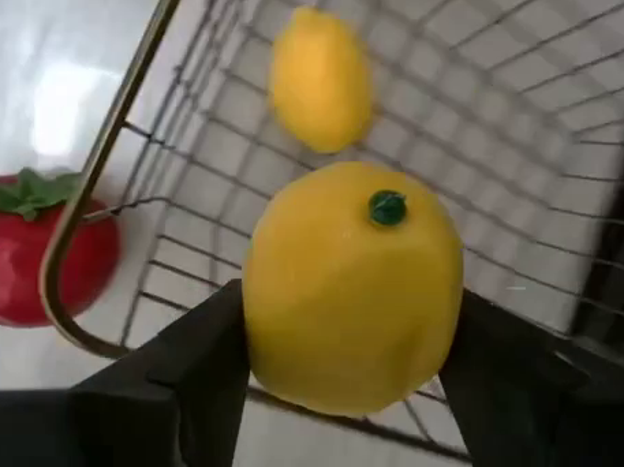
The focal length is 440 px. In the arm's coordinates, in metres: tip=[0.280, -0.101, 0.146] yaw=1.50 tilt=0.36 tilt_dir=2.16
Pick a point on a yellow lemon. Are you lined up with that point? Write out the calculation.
Yellow lemon: at (321, 79)
Spot straight below the gripper: (341, 302)
Offset right in the picture: about 0.027 m, after correcting for the viewing angle (in raw pixels, the point is left of the landing spot)
Offset up in the picture: about 0.072 m
Picture right, in the arm's axes = (cos(yaw), sin(yaw)) = (cos(1.50), sin(1.50)) = (0.071, 0.997)
Picture up, in the arm's axes = (-sin(yaw), cos(yaw)) = (-0.997, 0.071)
Move = offset right * picture right + offset up * picture up = 0.027 * (0.071, 0.997) + 0.072 * (-0.997, 0.071) = (-0.070, 0.032) m
Target = tip + move = (0.280, -0.101) + (-0.070, 0.032) = (0.210, -0.069) m
Distance to move = sqrt((-0.070)^2 + 0.032^2) = 0.077 m
Lined up (within 0.02 m)? 0.077 >= 0.02, so no
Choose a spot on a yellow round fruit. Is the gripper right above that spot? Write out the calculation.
Yellow round fruit: at (351, 288)
Spot straight below the gripper: (341, 302)
Offset right in the picture: about -0.010 m, after correcting for the viewing angle (in raw pixels, the point is right of the landing spot)
Offset up in the picture: about 0.012 m
Picture right, in the arm's axes = (cos(yaw), sin(yaw)) = (cos(1.50), sin(1.50)) = (0.071, 0.997)
Picture up, in the arm's axes = (-sin(yaw), cos(yaw)) = (-0.997, 0.071)
Move = offset right * picture right + offset up * picture up = -0.010 * (0.071, 0.997) + 0.012 * (-0.997, 0.071) = (-0.013, -0.009) m
Target = tip + move = (0.280, -0.101) + (-0.013, -0.009) = (0.267, -0.110) m
Distance to move = sqrt((-0.013)^2 + (-0.009)^2) = 0.016 m
Lined up (within 0.02 m)? 0.016 < 0.02, so yes
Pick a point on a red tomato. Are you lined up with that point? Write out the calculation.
Red tomato: at (23, 246)
Spot straight below the gripper: (341, 302)
Offset right in the picture: about -0.095 m
Offset up in the picture: about 0.004 m
Picture right, in the arm's axes = (cos(yaw), sin(yaw)) = (cos(1.50), sin(1.50)) = (0.071, 0.997)
Picture up, in the arm's axes = (-sin(yaw), cos(yaw)) = (-0.997, 0.071)
Move = offset right * picture right + offset up * picture up = -0.095 * (0.071, 0.997) + 0.004 * (-0.997, 0.071) = (-0.011, -0.094) m
Target = tip + move = (0.280, -0.101) + (-0.011, -0.094) = (0.269, -0.195) m
Distance to move = sqrt((-0.011)^2 + (-0.094)^2) = 0.095 m
Lined up (within 0.02 m)? 0.095 >= 0.02, so no
